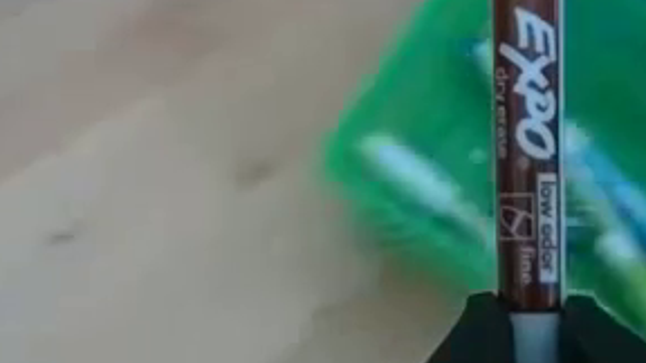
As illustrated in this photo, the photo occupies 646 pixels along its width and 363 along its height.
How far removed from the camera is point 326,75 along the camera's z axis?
25.9 centimetres

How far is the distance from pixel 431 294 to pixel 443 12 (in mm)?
89

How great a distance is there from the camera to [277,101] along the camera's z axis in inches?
9.95

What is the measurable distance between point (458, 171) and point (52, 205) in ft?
0.415

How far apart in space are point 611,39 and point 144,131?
15.7cm

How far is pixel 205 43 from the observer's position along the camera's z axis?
258 millimetres

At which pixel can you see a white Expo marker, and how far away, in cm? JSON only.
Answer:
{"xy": [523, 124], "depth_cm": 10.0}

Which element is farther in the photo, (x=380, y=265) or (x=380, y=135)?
(x=380, y=265)

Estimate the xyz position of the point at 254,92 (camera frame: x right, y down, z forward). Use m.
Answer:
(-0.022, -0.030, 0.253)

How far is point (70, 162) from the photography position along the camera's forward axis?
0.236 meters

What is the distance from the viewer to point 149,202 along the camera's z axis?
9.23 inches

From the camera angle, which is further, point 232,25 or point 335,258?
point 232,25

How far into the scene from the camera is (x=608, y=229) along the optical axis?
0.237 m

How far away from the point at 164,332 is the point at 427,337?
0.256 ft

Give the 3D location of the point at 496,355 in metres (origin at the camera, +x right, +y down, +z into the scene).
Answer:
(0.020, 0.020, 0.082)

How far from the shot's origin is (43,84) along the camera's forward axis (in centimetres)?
24.5

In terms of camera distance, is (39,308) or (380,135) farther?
(39,308)

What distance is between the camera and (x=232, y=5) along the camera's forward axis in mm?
265
